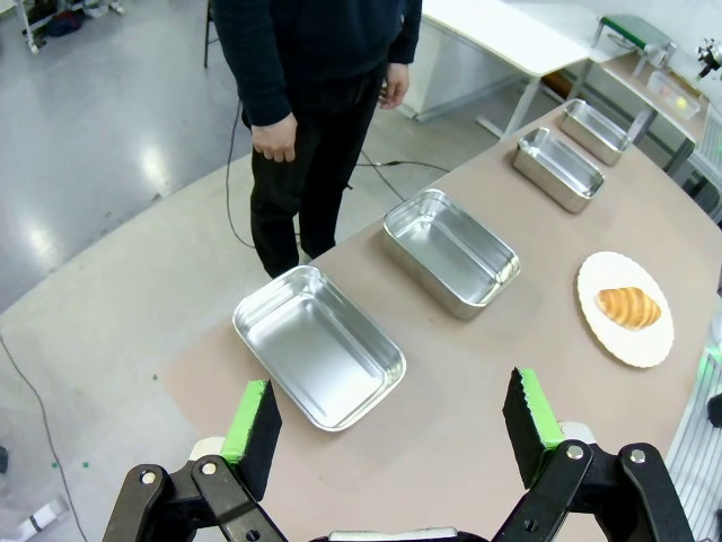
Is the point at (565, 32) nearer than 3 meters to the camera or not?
yes
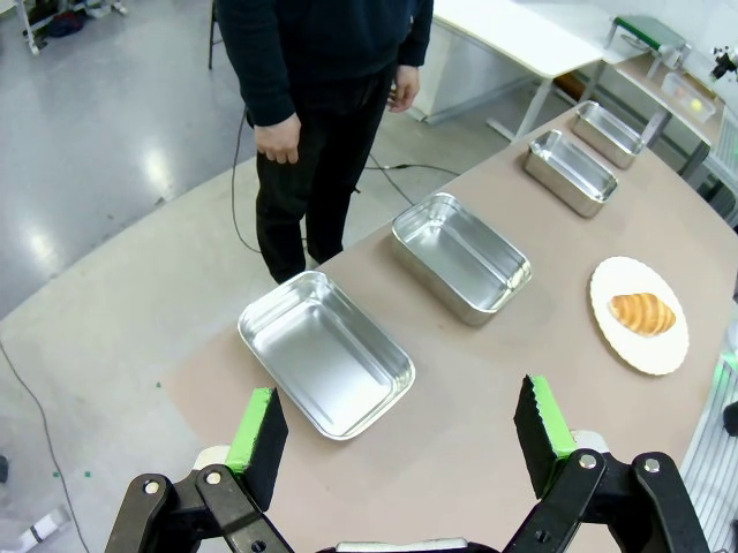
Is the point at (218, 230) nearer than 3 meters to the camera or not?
yes
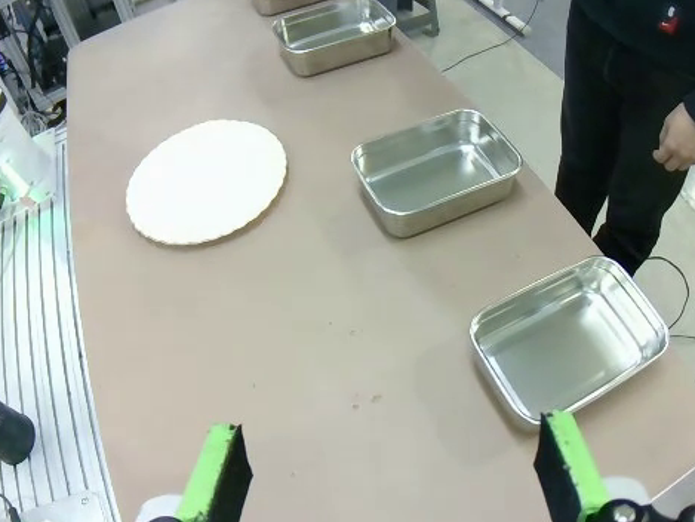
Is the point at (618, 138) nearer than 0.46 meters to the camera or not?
no
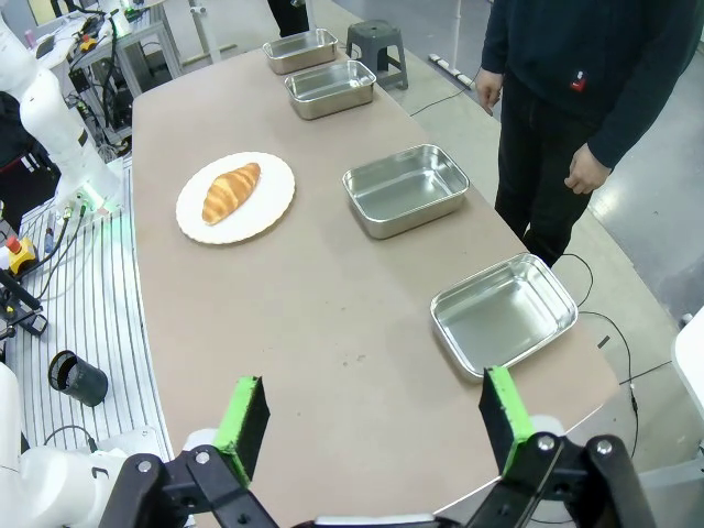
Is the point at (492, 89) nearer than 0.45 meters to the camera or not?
no
